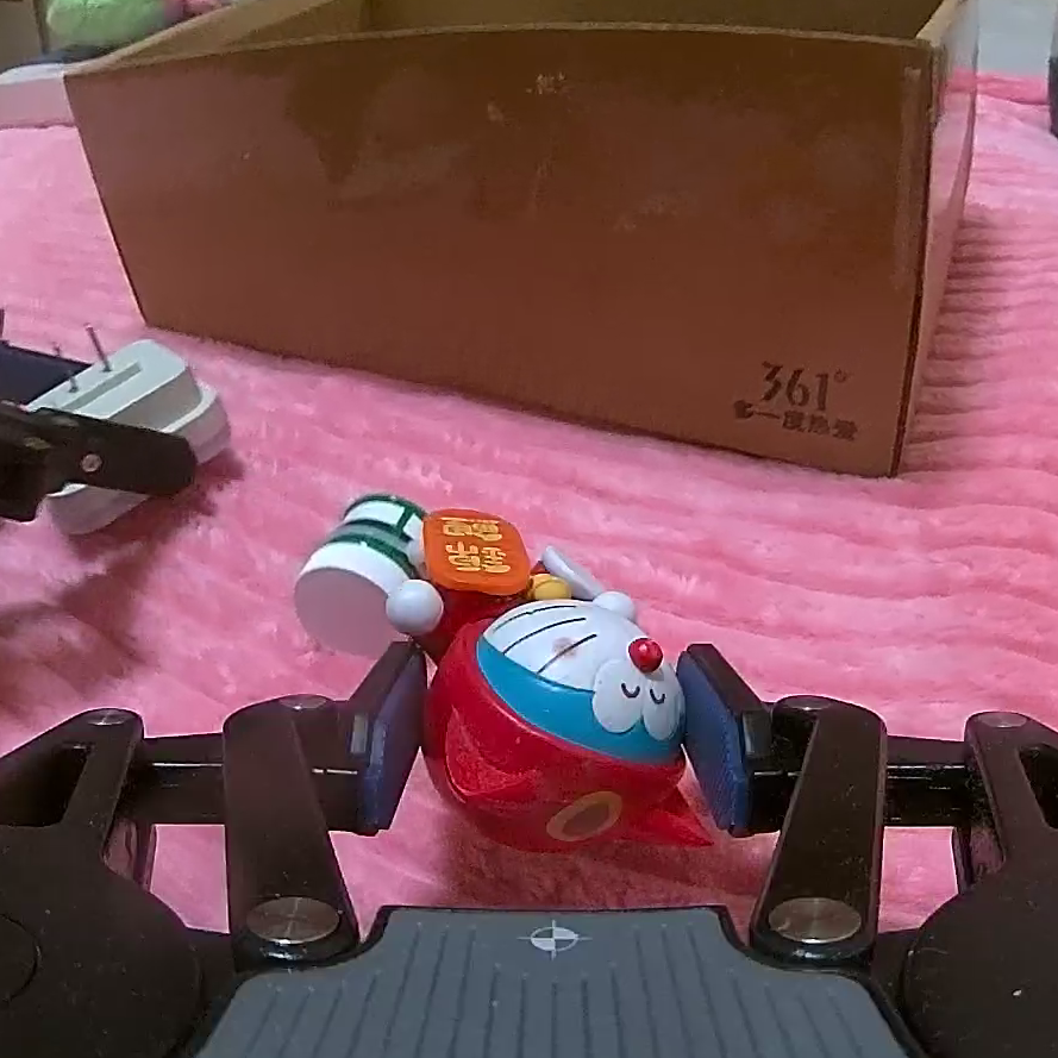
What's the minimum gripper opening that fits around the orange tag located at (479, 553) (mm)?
17 mm
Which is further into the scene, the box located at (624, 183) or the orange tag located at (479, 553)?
the box
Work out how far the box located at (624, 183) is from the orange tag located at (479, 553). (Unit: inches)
4.7 in
